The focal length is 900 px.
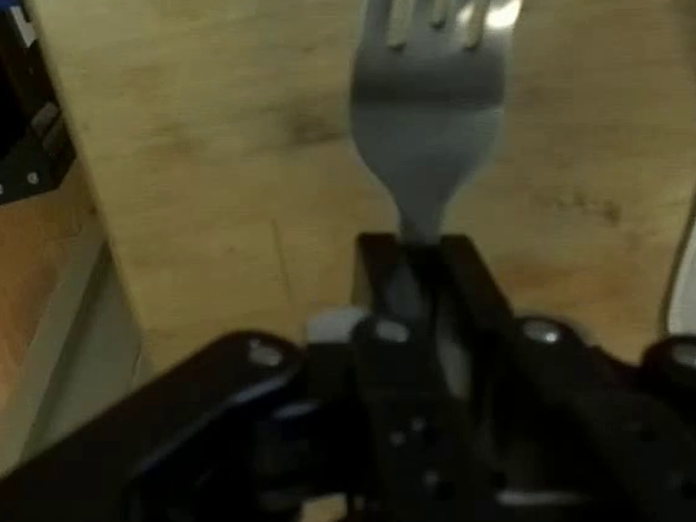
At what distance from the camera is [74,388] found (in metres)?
0.881

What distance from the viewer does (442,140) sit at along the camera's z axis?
16.5 centimetres

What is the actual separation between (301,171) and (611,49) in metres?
0.067

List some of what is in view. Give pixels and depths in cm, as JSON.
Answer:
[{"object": "silver fork", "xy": [430, 111], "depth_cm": 16.4}]

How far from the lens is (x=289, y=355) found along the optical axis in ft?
0.397

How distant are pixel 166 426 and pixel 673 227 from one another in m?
0.141

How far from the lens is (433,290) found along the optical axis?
162mm

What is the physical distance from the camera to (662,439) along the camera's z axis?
4.01 inches

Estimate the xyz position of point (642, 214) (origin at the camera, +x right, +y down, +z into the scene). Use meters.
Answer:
(0.064, -0.011, 0.205)

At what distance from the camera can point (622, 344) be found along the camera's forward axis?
0.224 meters

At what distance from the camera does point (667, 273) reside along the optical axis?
214 mm

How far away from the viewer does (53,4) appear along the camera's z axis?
0.565ft

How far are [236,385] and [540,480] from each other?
0.039 metres

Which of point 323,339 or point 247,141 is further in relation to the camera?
point 247,141

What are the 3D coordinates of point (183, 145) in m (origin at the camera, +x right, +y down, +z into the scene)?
(-0.035, -0.025, 0.190)

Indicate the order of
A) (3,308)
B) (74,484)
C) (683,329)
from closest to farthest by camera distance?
(74,484) < (683,329) < (3,308)

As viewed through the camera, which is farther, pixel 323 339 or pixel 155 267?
pixel 155 267

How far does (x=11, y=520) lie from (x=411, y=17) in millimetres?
113
